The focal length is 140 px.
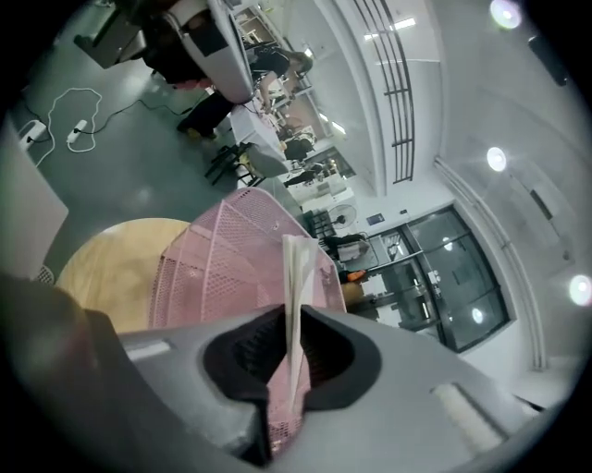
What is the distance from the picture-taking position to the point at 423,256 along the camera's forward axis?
273.9 centimetres

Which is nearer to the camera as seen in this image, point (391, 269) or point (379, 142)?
point (379, 142)

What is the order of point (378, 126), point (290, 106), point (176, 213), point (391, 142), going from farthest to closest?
point (290, 106) > point (391, 142) > point (378, 126) > point (176, 213)

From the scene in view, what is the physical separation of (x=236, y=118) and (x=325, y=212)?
361.7 centimetres

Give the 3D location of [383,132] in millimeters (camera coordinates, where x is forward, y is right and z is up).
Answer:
(2313, 1871, 2238)

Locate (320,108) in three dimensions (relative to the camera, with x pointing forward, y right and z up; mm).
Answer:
(4485, 968, 5225)

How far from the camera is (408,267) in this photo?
2839mm

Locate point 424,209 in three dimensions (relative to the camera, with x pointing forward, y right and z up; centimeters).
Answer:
(297.1, 345.4, 72.3)

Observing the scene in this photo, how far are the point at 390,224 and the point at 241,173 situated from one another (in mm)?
3667

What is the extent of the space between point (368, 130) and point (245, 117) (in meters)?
2.73

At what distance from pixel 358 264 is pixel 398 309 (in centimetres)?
145.2

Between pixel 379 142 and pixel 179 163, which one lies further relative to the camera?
pixel 379 142

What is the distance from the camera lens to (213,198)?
126.3 centimetres

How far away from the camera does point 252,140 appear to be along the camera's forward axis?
1050 millimetres

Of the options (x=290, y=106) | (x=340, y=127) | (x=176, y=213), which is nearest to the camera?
(x=176, y=213)

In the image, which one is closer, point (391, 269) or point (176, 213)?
point (176, 213)

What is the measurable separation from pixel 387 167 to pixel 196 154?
397.8 centimetres

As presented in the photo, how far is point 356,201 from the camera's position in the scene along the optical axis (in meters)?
4.15

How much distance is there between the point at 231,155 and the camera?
5.437 feet

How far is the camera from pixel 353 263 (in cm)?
350.0

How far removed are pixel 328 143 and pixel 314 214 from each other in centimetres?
386.6

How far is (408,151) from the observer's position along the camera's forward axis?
109.25 inches

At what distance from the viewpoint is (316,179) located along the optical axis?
4.81 meters
